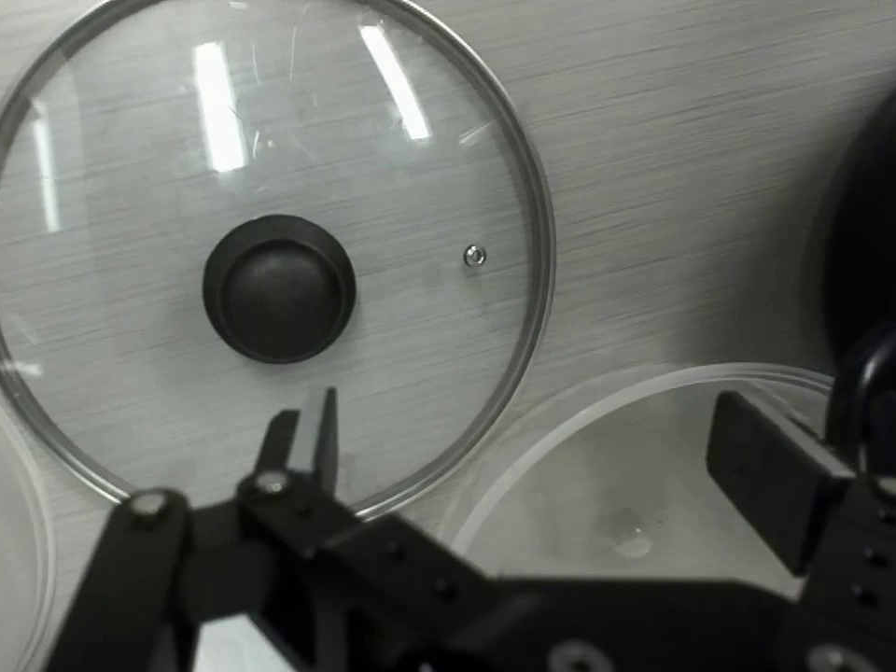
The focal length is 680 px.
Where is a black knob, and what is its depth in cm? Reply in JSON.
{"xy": [277, 287], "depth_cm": 24.5}
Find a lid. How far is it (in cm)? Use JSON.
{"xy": [261, 220], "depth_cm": 25.3}
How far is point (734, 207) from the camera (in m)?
0.322
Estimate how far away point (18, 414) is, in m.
0.298
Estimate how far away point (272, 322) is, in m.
0.249
